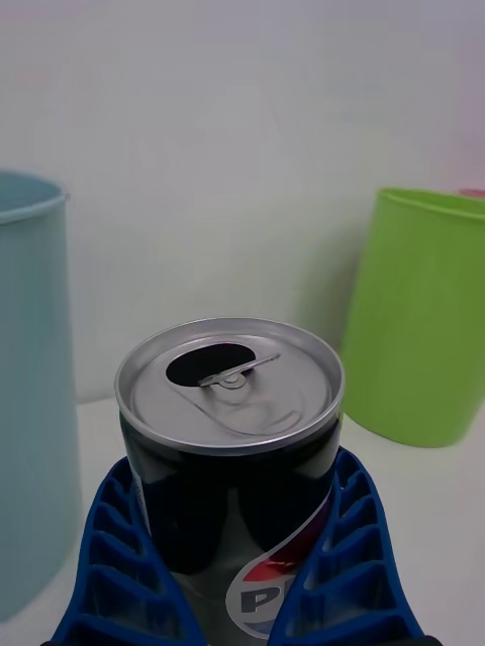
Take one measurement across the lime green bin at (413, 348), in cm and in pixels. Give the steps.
Physical size ≈ 25.6 cm
Opposite edges: (413, 190), (413, 444)
Apparent size = 444 - 190 = 254 px
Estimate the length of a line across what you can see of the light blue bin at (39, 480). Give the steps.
Physical size ≈ 23.7 cm
Opposite edges: (39, 179), (39, 589)
Apparent size = 589 - 179 = 410 px
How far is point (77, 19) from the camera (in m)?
0.262
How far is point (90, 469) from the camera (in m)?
0.319
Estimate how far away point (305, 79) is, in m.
0.349
